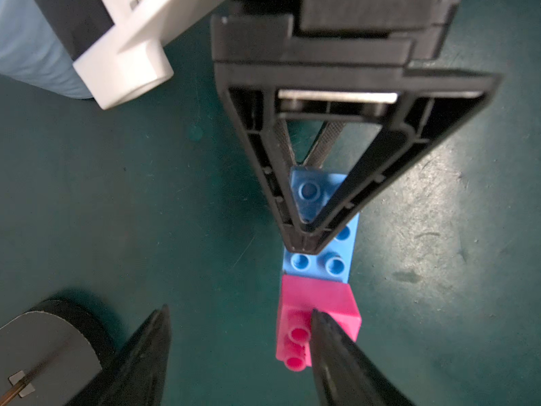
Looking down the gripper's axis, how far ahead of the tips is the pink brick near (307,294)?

0.9 cm

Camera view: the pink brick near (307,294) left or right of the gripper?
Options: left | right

right

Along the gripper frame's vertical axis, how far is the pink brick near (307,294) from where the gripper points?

up 0.7 cm

